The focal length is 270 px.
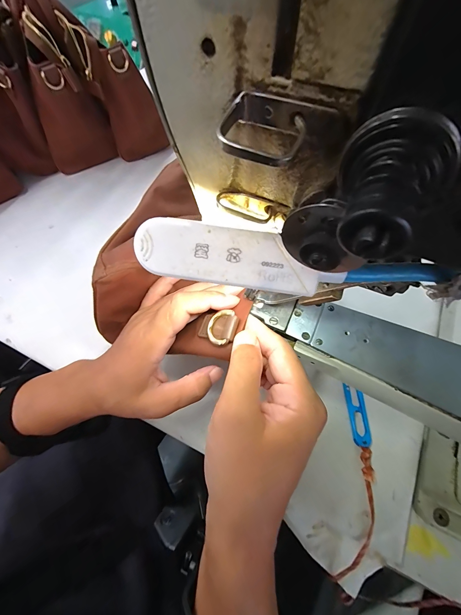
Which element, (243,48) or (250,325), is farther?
(250,325)

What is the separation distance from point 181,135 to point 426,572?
0.427 m

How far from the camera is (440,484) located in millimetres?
265

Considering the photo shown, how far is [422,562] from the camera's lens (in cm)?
27.3

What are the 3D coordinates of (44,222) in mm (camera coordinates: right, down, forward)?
(-317, -144, 456)

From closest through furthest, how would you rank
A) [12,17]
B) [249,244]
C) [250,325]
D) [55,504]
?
[249,244]
[250,325]
[55,504]
[12,17]

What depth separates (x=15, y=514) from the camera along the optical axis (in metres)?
0.353

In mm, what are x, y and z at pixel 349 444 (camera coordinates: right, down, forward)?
(133, 152, 298)

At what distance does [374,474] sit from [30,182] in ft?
2.356

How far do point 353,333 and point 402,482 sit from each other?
0.633 feet

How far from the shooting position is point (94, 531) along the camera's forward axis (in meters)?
0.368

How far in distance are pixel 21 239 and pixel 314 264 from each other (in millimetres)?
526

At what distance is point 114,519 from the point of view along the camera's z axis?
38.9 cm

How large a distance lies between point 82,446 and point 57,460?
0.114 ft

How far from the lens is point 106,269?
0.735ft

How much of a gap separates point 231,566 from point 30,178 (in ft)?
2.154

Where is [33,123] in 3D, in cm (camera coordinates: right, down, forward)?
(-31.9, -29.9, 43.4)

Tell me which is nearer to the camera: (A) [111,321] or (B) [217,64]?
(B) [217,64]

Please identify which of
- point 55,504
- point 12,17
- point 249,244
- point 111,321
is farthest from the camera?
point 12,17

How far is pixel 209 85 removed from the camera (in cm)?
6.8

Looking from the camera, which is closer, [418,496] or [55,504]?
[418,496]

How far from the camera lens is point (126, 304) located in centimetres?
25.3

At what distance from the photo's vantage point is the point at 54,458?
15.89 inches
